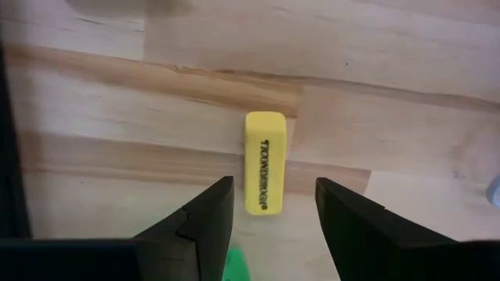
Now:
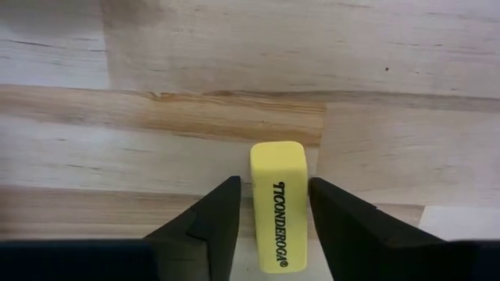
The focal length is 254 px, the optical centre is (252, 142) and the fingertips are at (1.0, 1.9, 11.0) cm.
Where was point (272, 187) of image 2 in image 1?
[260, 143]
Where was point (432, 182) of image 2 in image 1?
[377, 151]
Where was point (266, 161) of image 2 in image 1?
[256, 125]
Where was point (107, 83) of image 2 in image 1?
[142, 56]
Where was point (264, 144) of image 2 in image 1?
[256, 112]
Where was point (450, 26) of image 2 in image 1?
[389, 38]
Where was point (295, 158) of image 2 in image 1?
[278, 124]
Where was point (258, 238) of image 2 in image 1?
[245, 185]
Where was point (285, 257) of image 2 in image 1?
[265, 201]
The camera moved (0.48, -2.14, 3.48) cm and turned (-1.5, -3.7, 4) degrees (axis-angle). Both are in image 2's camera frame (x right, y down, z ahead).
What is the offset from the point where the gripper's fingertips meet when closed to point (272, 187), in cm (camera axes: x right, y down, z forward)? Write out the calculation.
Same point in image 1: (260, 143)
Lens distortion: small
With the camera's turn undone = (260, 143) rotated by (1.5, 3.7, -4) degrees = (276, 135)
Disparity in y = 135 - 187 = -52 px
Pixels from centre = 135 - 142 = -7 px
Depth = (focal length · move down - pixels from centre · move ahead) / disparity = (254 · (-2.14) - (-7) · 3.48) / (-52) = (-543.56 - (-24.36)) / (-52) = -519.2 / (-52) = 10.0 cm
Right of the camera = (x - centre x) · depth / focal length = (272 - 252) · 10.0 / 254 = 0.8 cm
Down from the camera = (y - centre y) · depth / focal length = (187 - 142) · 10.0 / 254 = 1.8 cm
From the fingertips = (right, down, depth) - fingertips = (0.8, 1.8, 10.0) - (1.0, 1.9, 11.0) = (-0.2, -0.1, -1.0) cm
Between the fingers? yes
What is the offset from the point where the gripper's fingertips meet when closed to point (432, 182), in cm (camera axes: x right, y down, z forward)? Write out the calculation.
Same point in image 1: (377, 151)
Lens distortion: small
With the camera's turn undone = (377, 151) rotated by (1.5, 3.7, -4) degrees = (398, 135)
Disparity in y = 135 - 182 = -47 px
Pixels from centre = 135 - 142 = -7 px
Depth = (focal length · move down - pixels from centre · move ahead) / disparity = (254 · (-2.14) - (-7) · 3.48) / (-47) = (-543.56 - (-24.36)) / (-47) = -519.2 / (-47) = 11.0 cm
Right of the camera = (x - centre x) · depth / focal length = (432 - 252) · 11.0 / 254 = 7.8 cm
Down from the camera = (y - centre y) · depth / focal length = (182 - 142) · 11.0 / 254 = 1.7 cm
From the fingertips = (right, down, depth) - fingertips = (7.8, 1.7, 11.0) - (1.0, 1.9, 11.0) = (6.8, -0.2, 0.0) cm
Between the fingers? no
